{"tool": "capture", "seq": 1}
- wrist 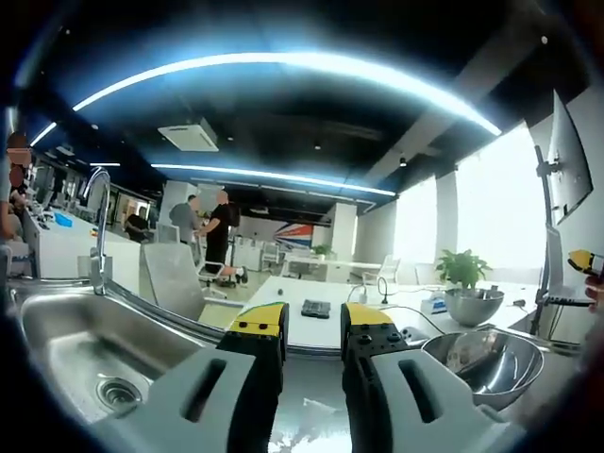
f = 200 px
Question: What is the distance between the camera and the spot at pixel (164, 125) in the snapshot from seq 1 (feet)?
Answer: In camera coordinates, the spot at pixel (164, 125) in the snapshot from seq 1 has a depth of 8.2 ft.

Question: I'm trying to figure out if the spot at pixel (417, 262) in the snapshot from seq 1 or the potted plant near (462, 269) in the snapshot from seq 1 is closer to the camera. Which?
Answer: The spot at pixel (417, 262) in the snapshot from seq 1 and the potted plant near (462, 269) in the snapshot from seq 1 differ in depth, and the closer of them is the potted plant near (462, 269) in the snapshot from seq 1.

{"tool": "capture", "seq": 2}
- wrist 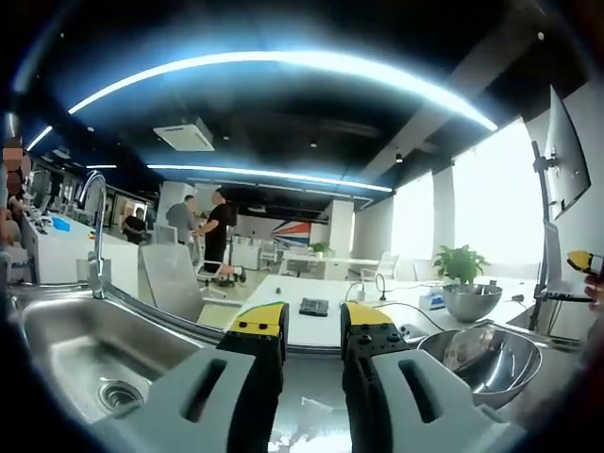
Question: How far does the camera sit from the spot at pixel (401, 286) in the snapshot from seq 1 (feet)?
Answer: Relative to the camera, the spot at pixel (401, 286) in the snapshot from seq 1 sits at a depth of 4.8 ft.

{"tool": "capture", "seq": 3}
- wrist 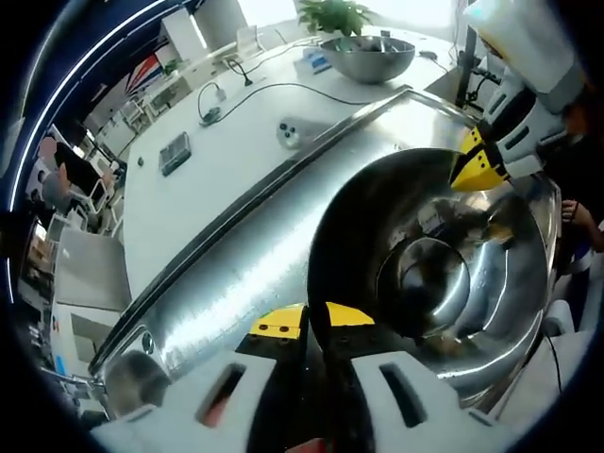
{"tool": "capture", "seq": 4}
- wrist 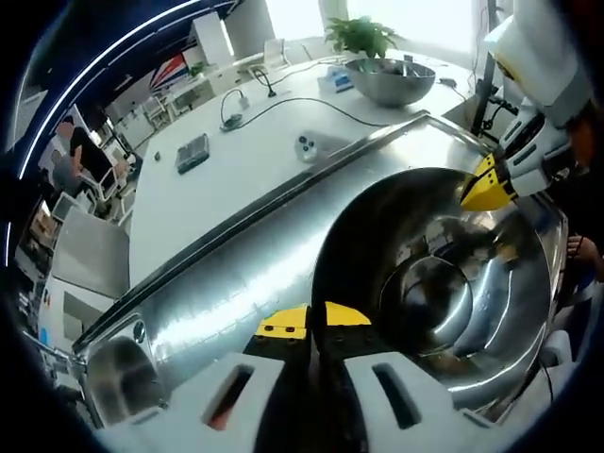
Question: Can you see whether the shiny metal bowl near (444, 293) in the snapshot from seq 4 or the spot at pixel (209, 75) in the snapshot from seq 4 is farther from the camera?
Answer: From the camera's viewpoint, the farther of the shiny metal bowl near (444, 293) in the snapshot from seq 4 and the spot at pixel (209, 75) in the snapshot from seq 4 is the spot at pixel (209, 75) in the snapshot from seq 4.

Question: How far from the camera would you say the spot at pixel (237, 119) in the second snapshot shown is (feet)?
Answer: Measured from the camera, the spot at pixel (237, 119) in the second snapshot shown is 9.4 ft away.

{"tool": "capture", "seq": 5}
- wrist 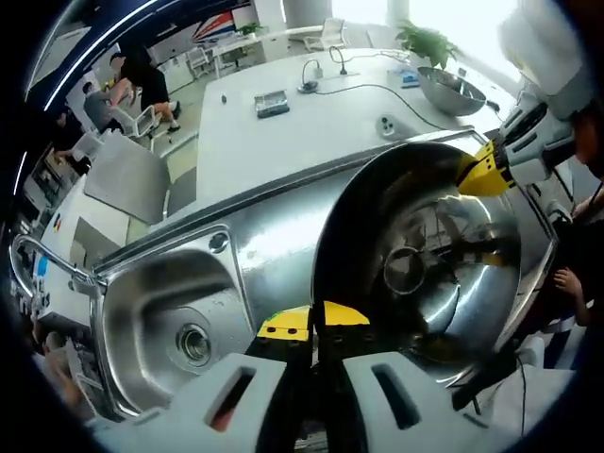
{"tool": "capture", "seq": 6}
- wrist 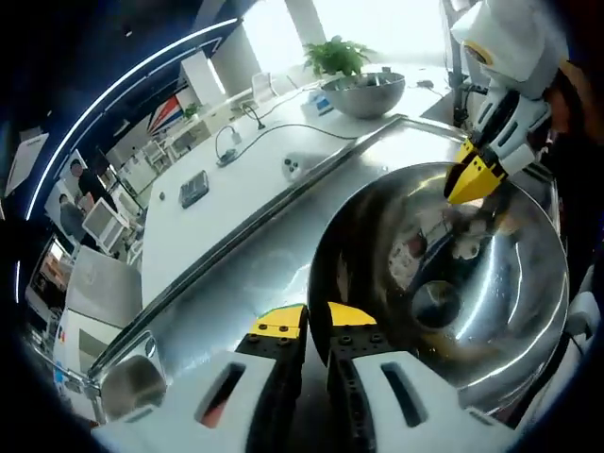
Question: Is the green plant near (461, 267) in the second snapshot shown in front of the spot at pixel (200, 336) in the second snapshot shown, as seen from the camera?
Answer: no

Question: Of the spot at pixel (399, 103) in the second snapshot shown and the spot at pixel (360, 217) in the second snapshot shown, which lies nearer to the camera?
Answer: In the depth comparison of the spot at pixel (399, 103) in the second snapshot shown and the spot at pixel (360, 217) in the second snapshot shown, the closer one is the spot at pixel (399, 103) in the second snapshot shown.

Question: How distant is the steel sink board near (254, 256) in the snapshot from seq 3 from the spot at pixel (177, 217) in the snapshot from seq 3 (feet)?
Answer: The straight-line distance between the spot at pixel (177, 217) in the snapshot from seq 3 and the steel sink board near (254, 256) in the snapshot from seq 3 is 0.8 ft.

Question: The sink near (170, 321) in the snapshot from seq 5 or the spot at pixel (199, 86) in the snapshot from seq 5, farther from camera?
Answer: Of the sink near (170, 321) in the snapshot from seq 5 and the spot at pixel (199, 86) in the snapshot from seq 5, the one sitting further away is the spot at pixel (199, 86) in the snapshot from seq 5.

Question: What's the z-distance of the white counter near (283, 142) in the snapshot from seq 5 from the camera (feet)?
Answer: The range from the camera to the white counter near (283, 142) in the snapshot from seq 5 is 1.6 ft.

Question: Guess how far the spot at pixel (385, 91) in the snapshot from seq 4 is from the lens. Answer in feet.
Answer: Relative to the camera, the spot at pixel (385, 91) in the snapshot from seq 4 sits at a depth of 1.4 ft.

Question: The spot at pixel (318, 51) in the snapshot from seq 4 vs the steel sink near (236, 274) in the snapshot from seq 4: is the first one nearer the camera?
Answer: no

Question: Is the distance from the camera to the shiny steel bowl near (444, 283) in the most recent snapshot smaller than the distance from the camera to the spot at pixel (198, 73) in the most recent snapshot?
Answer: yes

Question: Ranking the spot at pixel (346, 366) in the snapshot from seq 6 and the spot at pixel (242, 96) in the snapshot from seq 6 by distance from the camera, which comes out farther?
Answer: Of the spot at pixel (346, 366) in the snapshot from seq 6 and the spot at pixel (242, 96) in the snapshot from seq 6, the camera is farther from the spot at pixel (242, 96) in the snapshot from seq 6.

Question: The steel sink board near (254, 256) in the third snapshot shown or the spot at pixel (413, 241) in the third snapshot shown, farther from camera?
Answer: Out of the steel sink board near (254, 256) in the third snapshot shown and the spot at pixel (413, 241) in the third snapshot shown, the one further from the camera is the steel sink board near (254, 256) in the third snapshot shown.

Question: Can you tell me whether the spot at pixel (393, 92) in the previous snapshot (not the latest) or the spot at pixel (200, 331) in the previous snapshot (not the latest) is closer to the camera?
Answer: Between the spot at pixel (393, 92) in the previous snapshot (not the latest) and the spot at pixel (200, 331) in the previous snapshot (not the latest), the one that comes first in depth is the spot at pixel (200, 331) in the previous snapshot (not the latest).

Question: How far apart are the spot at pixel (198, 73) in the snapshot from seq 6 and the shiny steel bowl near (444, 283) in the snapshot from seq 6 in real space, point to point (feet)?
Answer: The direct distance between the spot at pixel (198, 73) in the snapshot from seq 6 and the shiny steel bowl near (444, 283) in the snapshot from seq 6 works out to 20.4 ft.

